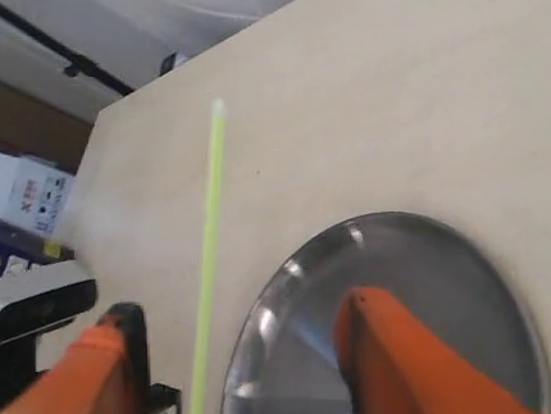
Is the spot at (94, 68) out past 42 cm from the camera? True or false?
true

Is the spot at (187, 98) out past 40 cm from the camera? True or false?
true

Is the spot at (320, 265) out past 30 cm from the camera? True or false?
true

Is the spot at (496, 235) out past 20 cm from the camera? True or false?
true

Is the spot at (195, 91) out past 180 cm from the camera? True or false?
false

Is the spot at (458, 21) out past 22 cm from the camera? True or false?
true

